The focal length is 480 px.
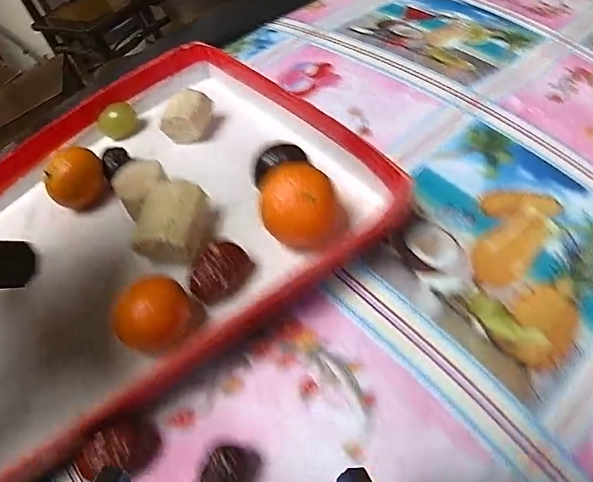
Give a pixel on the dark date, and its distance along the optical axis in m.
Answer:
(228,473), 0.158 m

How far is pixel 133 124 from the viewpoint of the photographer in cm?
30.2

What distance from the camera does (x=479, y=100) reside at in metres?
0.286

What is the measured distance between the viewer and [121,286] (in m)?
0.228

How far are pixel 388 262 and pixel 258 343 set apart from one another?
2.79 inches

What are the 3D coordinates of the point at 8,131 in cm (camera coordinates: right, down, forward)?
(-65.7, -29.5, 97.3)

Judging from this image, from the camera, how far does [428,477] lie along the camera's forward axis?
0.160 metres

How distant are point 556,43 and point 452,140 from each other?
0.581ft

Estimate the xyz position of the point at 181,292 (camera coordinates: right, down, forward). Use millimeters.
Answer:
(-48, 21, 196)

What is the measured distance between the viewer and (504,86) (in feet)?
0.965

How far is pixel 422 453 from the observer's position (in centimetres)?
16.6

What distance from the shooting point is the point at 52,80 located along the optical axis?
3.368 feet

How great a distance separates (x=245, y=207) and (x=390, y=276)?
82mm

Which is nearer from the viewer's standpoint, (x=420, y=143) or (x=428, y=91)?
(x=420, y=143)

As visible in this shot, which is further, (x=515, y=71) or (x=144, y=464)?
(x=515, y=71)

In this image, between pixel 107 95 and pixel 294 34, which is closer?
pixel 107 95

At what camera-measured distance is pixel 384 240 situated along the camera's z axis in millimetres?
229

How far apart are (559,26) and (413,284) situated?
31.4 cm
